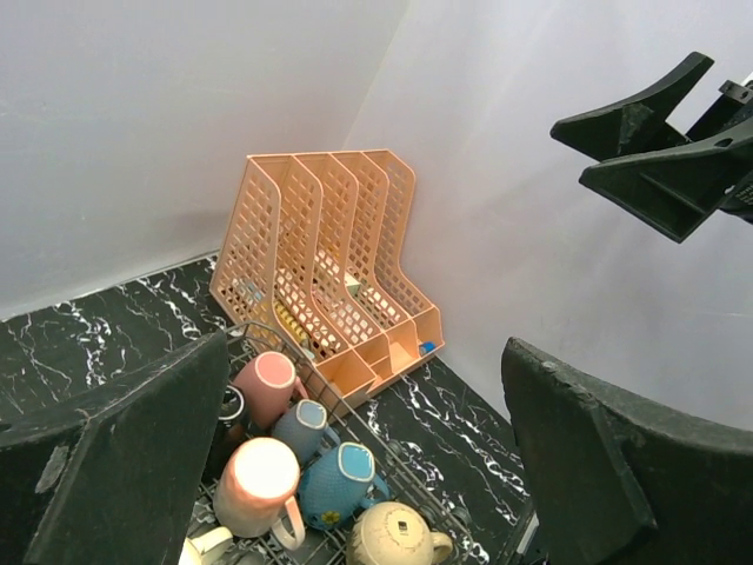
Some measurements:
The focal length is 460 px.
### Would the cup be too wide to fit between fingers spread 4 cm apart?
Yes

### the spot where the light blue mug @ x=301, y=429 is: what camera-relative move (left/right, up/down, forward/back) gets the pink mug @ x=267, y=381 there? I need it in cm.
right: 4.4, down: 6.0, back: 0.2

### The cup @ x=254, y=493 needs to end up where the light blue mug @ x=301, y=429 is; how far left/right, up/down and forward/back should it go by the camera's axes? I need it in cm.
right: 3.8, up: 4.2, forward: 9.2

